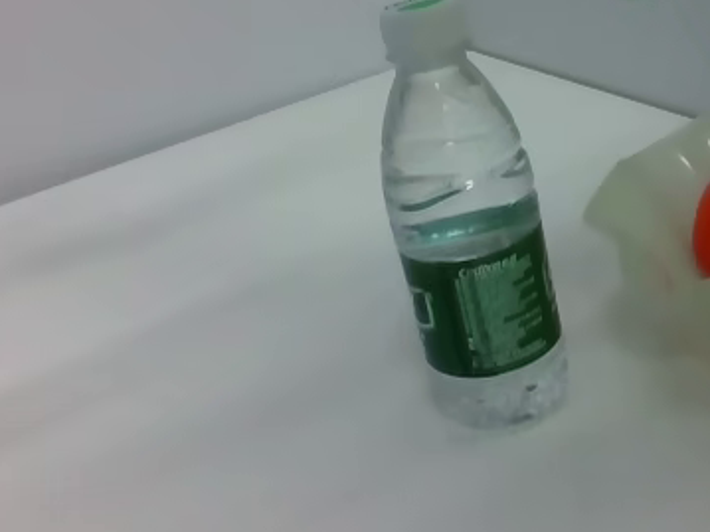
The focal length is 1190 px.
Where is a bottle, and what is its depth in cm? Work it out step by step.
Pixel: (457, 177)
Edge pixels: (391, 227), (534, 196)
Size in pixels = sqrt((534 - 391)^2 + (227 - 196)^2) = 146 px
Real size: about 5.7 cm
Depth = focal length * real size / size in pixels = 1190 * 5.7 / 146 = 46.5 cm
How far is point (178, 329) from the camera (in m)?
0.633
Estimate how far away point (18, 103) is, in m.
0.866
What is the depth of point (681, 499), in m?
0.436
